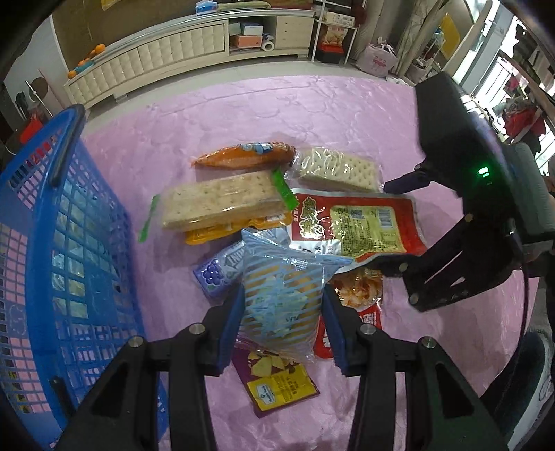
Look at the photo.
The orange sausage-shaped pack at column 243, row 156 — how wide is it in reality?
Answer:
2.5 cm
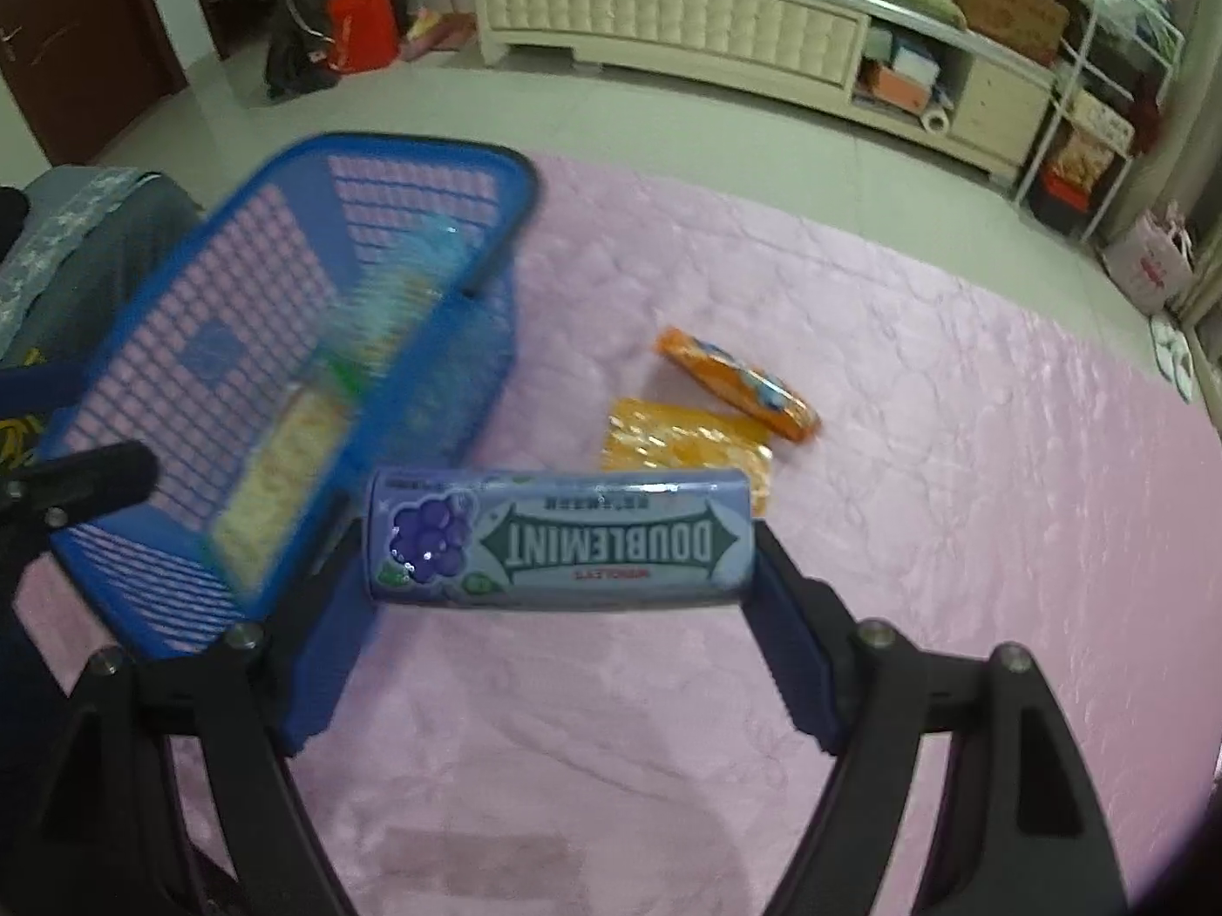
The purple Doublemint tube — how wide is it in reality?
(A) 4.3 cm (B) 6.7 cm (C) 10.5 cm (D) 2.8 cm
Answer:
(D) 2.8 cm
